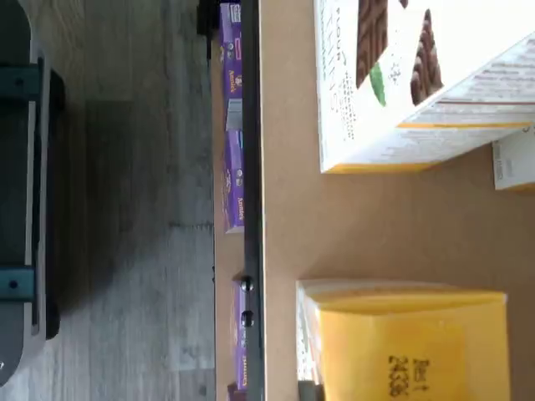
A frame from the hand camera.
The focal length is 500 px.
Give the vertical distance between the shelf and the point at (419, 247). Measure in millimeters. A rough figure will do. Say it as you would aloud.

zero millimetres

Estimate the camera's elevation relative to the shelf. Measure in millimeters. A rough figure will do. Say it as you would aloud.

two hundred forty-five millimetres

